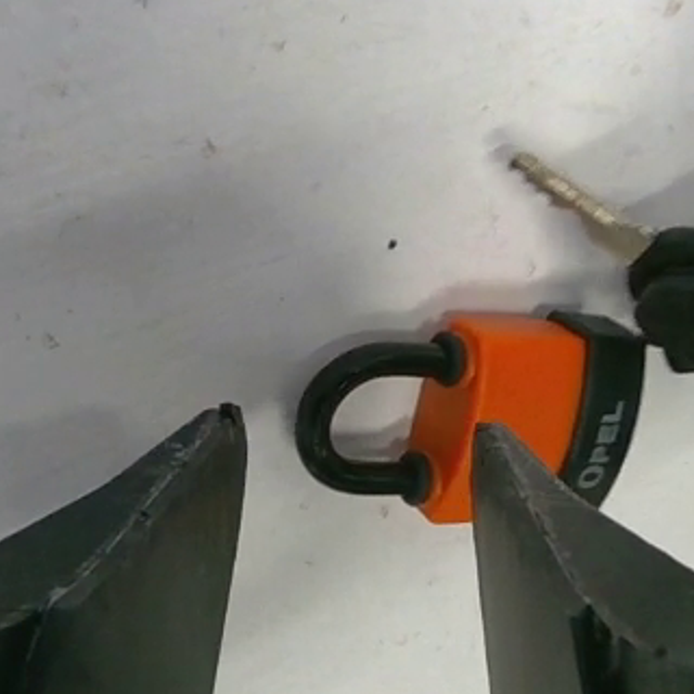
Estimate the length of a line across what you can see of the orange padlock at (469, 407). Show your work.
Physical size ≈ 4.2 cm
Edges: (469, 313), (469, 519)
Apparent size = 519 - 313 = 206 px
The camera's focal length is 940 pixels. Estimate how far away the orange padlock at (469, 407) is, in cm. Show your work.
Depth = focal length · physical size / apparent size = 940 · 4.2 / 206 = 19.2 cm
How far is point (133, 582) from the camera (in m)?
0.090
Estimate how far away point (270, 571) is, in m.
0.191
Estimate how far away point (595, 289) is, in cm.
21.2
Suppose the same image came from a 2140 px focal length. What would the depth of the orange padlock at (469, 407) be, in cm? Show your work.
Depth = focal length · physical size / apparent size = 2140 · 4.2 / 206 = 43.6 cm
